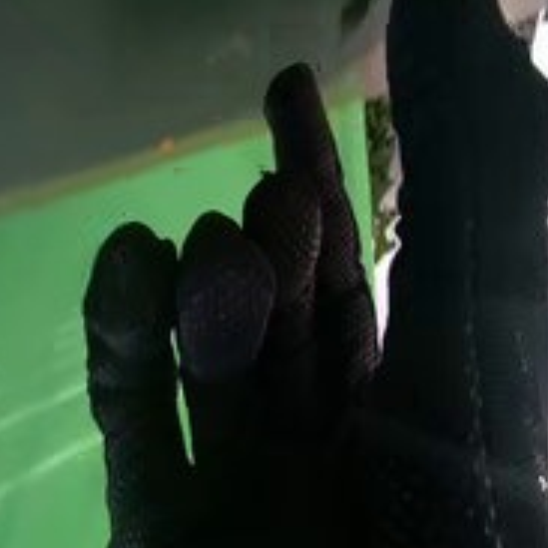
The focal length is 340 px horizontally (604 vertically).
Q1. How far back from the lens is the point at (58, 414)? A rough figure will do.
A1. About 109 cm.

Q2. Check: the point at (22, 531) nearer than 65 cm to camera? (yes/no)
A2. No.

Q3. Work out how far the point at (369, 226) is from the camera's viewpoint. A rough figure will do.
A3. About 141 cm.

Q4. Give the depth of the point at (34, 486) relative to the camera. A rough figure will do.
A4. About 107 cm.

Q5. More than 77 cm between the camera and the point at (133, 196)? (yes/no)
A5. Yes.

